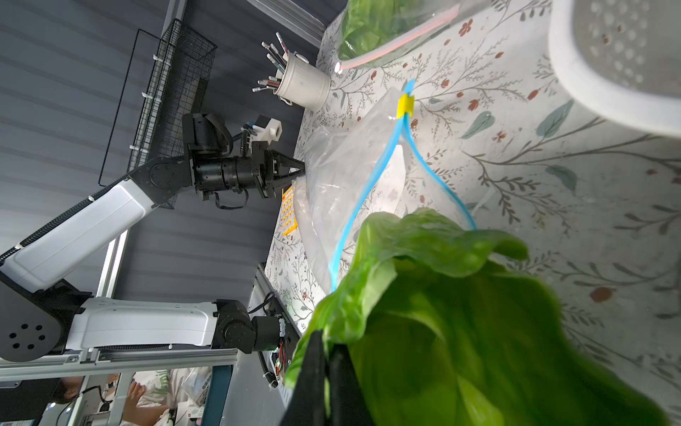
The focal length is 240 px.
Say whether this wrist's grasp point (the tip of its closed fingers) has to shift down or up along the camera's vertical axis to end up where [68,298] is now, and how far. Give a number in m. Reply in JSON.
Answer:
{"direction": "down", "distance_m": 0.070}

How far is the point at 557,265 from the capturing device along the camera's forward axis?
16.9 centimetres

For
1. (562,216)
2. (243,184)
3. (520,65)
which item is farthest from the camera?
(243,184)

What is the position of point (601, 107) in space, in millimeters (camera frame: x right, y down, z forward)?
(118, -41, 103)

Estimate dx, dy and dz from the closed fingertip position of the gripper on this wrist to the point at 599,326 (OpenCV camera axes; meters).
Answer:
(0.166, 0.016, 0.052)

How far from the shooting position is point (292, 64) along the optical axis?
1.759ft

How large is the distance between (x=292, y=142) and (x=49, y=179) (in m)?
0.58

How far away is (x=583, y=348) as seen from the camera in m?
0.15

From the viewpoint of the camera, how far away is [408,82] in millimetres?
344

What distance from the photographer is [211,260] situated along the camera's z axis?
28.46 inches

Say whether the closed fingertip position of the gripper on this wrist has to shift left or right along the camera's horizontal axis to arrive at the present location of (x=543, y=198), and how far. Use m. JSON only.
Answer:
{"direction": "right", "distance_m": 0.165}

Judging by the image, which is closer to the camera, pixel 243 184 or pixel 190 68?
pixel 243 184

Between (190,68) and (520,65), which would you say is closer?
(520,65)

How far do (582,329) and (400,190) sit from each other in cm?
19.7

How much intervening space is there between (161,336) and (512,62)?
1.886 ft

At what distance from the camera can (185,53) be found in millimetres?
608

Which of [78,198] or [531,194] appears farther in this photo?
[78,198]

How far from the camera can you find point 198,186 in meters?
0.41

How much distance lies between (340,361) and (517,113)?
0.811 ft

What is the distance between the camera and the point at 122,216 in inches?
14.10

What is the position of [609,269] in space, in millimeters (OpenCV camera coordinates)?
(174, 35, 148)

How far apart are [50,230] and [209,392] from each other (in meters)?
0.67

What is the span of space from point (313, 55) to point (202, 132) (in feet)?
1.84

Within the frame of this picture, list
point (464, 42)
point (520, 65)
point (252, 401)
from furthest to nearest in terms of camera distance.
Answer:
1. point (252, 401)
2. point (464, 42)
3. point (520, 65)

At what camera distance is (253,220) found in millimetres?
766

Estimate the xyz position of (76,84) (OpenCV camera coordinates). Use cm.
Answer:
(-55.8, -25.6, 52.4)

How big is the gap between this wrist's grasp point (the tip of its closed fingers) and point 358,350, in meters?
0.01
